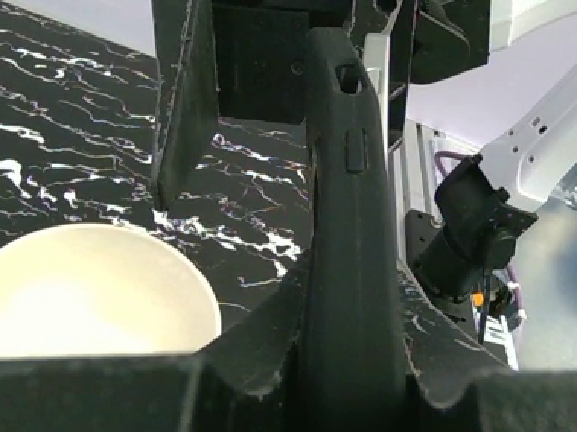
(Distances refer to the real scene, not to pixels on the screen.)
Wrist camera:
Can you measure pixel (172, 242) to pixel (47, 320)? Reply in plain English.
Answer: Approximately 14.1 cm.
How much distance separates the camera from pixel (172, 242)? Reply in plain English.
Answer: It's roughly 55.3 cm from the lens.
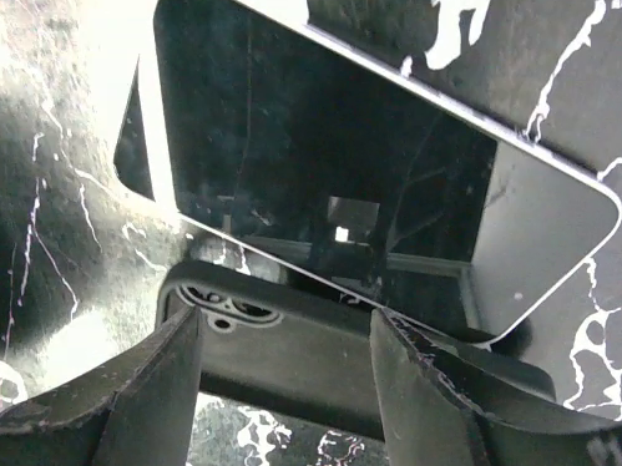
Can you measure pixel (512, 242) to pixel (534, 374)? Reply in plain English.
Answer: Approximately 5.1 cm.
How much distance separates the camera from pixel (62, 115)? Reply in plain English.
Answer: It's roughly 15.3 cm from the lens.
